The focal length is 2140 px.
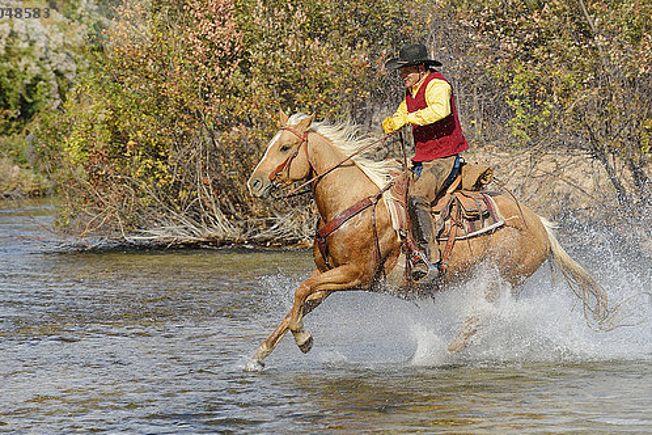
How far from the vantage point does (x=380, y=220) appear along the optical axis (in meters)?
18.9

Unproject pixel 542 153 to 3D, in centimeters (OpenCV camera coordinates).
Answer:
(388, -114, 3831)

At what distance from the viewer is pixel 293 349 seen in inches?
825

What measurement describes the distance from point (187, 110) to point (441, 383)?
81.4 ft

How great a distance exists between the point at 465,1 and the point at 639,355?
76.3 ft

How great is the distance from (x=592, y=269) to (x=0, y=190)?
117 feet

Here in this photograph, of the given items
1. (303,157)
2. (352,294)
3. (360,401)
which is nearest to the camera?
(360,401)

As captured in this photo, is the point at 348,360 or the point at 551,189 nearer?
the point at 348,360

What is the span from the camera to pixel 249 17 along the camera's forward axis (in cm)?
4116

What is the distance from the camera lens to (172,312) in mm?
26241

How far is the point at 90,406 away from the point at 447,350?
4906 millimetres

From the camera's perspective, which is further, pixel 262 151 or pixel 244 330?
pixel 262 151

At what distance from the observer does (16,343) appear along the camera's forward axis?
71.9ft

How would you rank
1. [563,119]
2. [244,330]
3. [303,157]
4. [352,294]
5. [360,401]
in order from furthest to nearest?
[563,119]
[352,294]
[244,330]
[303,157]
[360,401]

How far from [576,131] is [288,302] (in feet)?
41.9

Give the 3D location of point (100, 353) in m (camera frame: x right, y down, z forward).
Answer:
(-2.17, 1.30, 20.63)

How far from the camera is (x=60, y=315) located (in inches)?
1032

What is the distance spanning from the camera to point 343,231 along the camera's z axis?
18.7 meters

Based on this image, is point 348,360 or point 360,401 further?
point 348,360

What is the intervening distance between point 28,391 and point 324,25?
84.7ft

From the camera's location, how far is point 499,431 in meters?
13.1

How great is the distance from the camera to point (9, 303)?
93.3 feet

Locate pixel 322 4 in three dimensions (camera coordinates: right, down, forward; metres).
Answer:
(-0.06, -4.11, 41.40)
